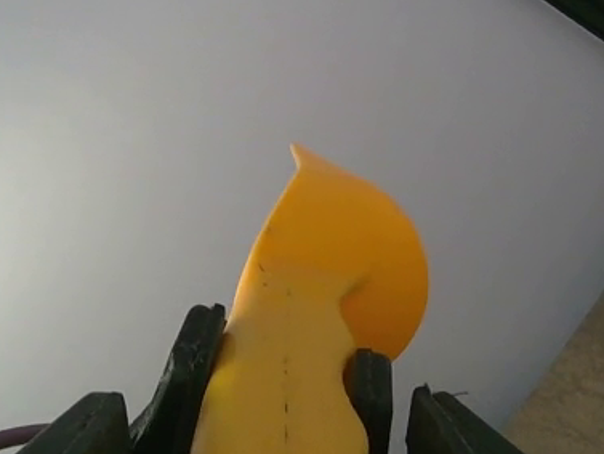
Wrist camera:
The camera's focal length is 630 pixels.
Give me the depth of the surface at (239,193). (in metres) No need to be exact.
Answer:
0.71
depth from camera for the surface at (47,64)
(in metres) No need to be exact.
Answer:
0.70
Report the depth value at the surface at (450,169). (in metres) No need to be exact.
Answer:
0.72
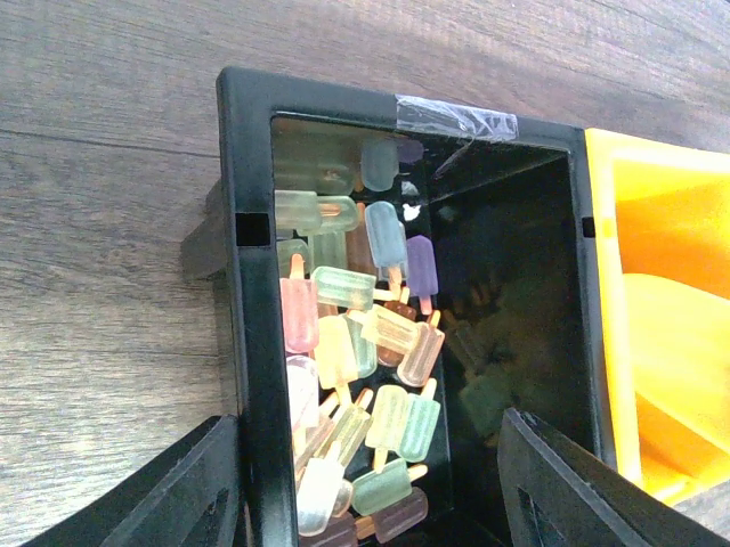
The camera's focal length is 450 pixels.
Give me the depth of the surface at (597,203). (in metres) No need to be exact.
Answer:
0.15
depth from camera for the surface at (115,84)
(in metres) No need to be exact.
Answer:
0.15
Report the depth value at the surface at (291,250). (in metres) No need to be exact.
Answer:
0.16
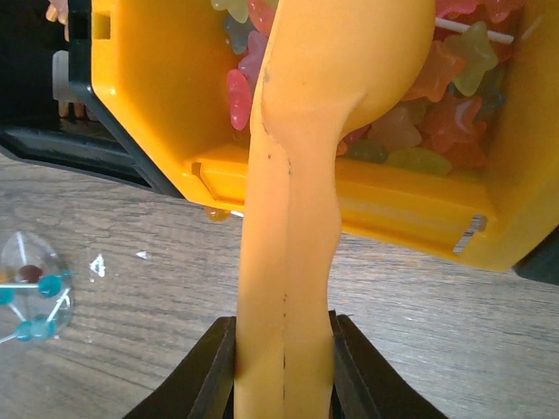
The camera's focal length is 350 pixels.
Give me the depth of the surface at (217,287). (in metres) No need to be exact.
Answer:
0.19
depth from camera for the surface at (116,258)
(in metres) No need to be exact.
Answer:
0.22
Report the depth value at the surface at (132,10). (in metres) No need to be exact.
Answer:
0.09
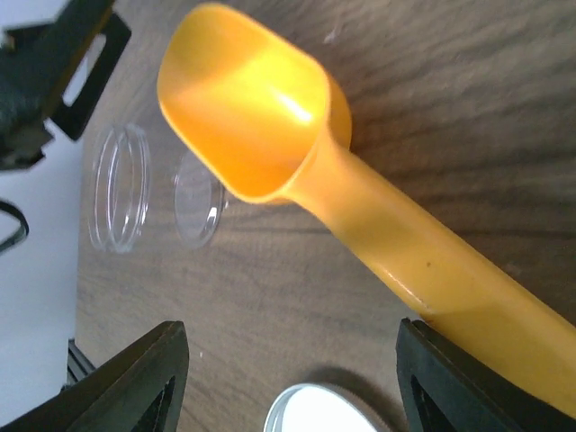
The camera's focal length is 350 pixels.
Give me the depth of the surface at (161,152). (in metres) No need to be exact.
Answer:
0.32
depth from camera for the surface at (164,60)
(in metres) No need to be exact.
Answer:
0.18
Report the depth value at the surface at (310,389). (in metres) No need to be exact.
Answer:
0.16
